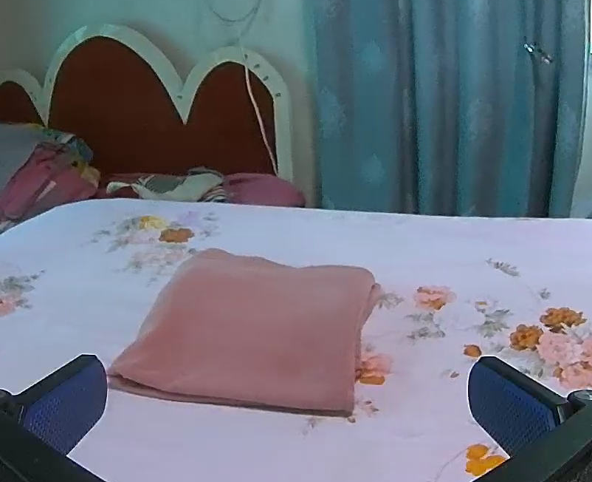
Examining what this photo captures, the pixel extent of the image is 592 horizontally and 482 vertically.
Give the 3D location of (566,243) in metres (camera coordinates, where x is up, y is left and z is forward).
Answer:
(-0.007, -0.431, 0.803)

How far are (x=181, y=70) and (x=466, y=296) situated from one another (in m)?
1.574

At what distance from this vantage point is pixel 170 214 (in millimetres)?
1014

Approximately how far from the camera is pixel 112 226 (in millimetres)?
973

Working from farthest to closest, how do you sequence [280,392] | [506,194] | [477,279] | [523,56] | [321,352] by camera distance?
[506,194] → [523,56] → [477,279] → [321,352] → [280,392]

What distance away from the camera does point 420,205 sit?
1.807m

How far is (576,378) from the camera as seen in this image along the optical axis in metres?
0.515

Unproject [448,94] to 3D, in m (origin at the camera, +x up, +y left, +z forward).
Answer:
(0.458, -0.483, 1.653)

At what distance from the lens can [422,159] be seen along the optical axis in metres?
1.735

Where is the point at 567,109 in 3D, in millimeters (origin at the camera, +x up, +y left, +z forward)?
(391, -824, 1492)

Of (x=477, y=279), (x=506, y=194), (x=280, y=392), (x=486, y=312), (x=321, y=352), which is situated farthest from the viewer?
(x=506, y=194)

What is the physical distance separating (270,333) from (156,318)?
133 mm

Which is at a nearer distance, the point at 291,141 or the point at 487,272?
the point at 487,272

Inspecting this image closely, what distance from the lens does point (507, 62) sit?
1.545 metres

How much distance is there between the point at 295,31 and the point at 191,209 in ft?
3.313

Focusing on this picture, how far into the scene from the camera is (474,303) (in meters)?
0.681

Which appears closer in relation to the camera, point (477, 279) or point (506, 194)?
point (477, 279)

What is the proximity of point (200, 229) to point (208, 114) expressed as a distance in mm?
1077

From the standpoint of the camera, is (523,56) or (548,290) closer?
(548,290)

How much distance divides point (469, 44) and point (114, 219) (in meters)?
1.173

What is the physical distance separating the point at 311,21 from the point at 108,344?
145.2 centimetres

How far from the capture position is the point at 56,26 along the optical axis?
205.0 cm

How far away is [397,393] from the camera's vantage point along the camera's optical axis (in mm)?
533
